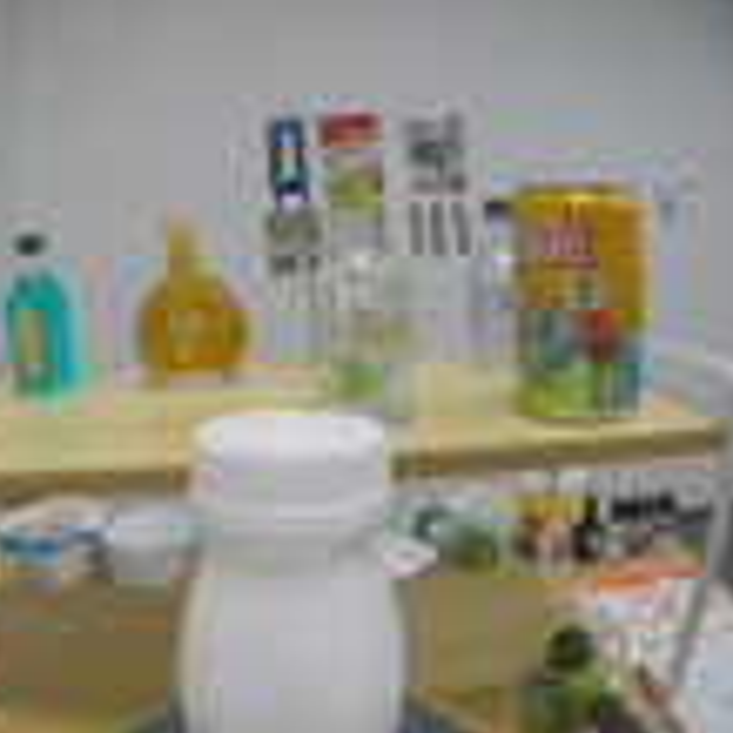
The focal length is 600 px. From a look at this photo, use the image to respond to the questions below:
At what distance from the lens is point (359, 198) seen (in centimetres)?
21.7

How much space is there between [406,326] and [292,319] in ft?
6.03

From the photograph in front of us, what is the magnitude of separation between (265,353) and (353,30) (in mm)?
1232

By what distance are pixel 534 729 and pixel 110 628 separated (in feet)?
0.94

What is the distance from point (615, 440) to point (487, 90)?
2.07 m

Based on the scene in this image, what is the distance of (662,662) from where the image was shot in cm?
47.4

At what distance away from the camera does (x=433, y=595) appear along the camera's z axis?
15.81 inches

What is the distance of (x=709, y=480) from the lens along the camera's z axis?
2331 millimetres

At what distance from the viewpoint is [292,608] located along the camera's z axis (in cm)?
8.9

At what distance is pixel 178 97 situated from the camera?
185.9 centimetres

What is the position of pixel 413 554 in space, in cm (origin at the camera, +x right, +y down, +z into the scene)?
(6.2, 22.8, 69.4)

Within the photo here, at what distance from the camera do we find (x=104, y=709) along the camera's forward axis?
0.884ft

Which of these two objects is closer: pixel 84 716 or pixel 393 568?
pixel 84 716

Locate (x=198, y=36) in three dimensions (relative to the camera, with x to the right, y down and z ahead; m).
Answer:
(-0.553, -1.213, 1.824)

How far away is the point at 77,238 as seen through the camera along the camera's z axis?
6.256ft

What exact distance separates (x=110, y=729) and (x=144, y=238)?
1914 millimetres

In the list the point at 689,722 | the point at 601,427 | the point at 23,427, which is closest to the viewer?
the point at 601,427

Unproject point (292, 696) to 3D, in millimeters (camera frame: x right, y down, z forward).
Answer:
(-11, 55, 87)

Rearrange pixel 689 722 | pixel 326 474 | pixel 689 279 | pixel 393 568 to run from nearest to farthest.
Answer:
pixel 326 474 → pixel 689 722 → pixel 393 568 → pixel 689 279

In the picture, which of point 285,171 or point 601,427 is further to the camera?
point 285,171

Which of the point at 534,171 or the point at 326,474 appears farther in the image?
the point at 534,171

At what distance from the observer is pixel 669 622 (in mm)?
571

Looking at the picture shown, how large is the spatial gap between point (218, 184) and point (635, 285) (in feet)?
6.30
